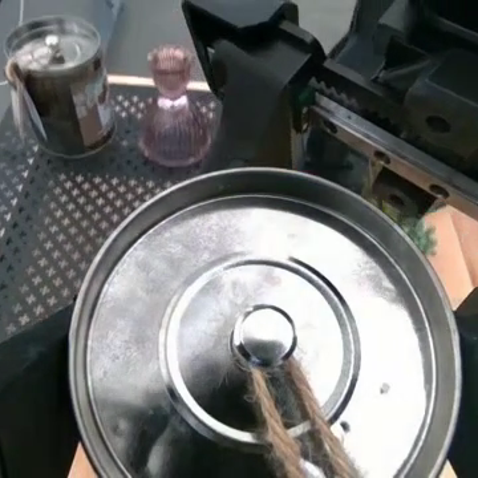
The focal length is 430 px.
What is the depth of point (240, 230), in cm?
9.9
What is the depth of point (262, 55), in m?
0.135
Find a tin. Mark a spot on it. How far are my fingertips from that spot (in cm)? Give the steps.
Where the fingertips would meet: at (255, 318), depth ≈ 11.0 cm
Tin: at (55, 51), depth ≈ 34.0 cm
Ahead = object depth − fingertip depth = 34.0 − 11.0 = 23.0 cm
Right of the fingertips ≈ -13.8 cm
Down from the fingertips ≈ -17.2 cm
Straight-line distance = √(ahead² + right² + down²) = √(23.0² + (-13.8)² + (-17.2)²) = 31.9 cm
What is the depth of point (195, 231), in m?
0.098
